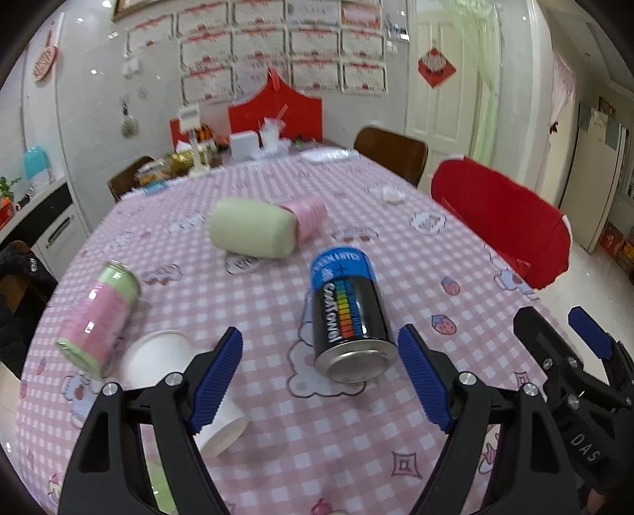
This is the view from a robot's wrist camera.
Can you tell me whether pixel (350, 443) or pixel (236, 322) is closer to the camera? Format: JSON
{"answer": "pixel (350, 443)"}
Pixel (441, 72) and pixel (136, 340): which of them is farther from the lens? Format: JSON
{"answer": "pixel (441, 72)"}
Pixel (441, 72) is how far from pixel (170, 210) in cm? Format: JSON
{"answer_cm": 226.4}
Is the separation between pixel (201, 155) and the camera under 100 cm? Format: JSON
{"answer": true}
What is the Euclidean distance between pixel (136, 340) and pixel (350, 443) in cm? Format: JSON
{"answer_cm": 24.6}
